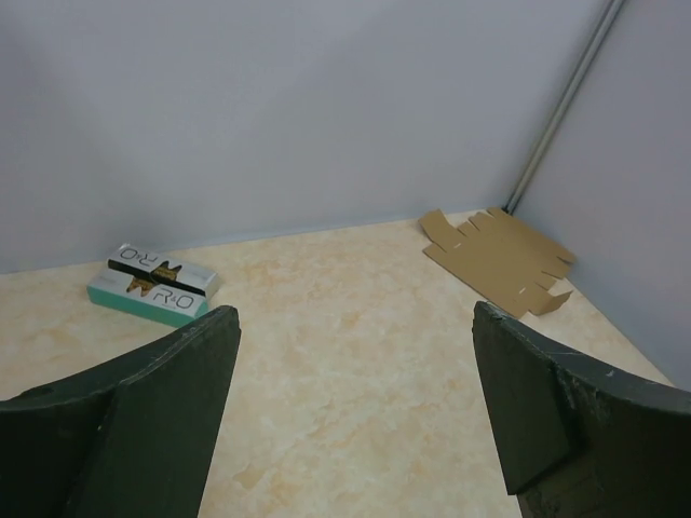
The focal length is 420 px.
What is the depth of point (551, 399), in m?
0.087
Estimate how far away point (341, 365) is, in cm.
69.9
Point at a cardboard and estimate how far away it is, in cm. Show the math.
Pixel: (500, 256)
Edge pixels: (433, 211), (565, 299)
Span in the image = sqrt((565 - 433)**2 + (299 - 211)**2) = 159 px
Real span ~ 35.4 cm
Depth = focal length * real span / span in the image = 420 * 35.4 / 159 = 93.5 cm
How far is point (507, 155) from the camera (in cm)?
104.5
